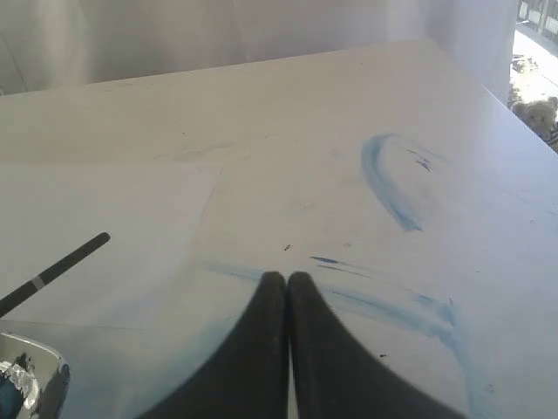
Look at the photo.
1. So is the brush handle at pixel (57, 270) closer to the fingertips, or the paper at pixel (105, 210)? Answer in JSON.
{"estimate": "brush handle"}
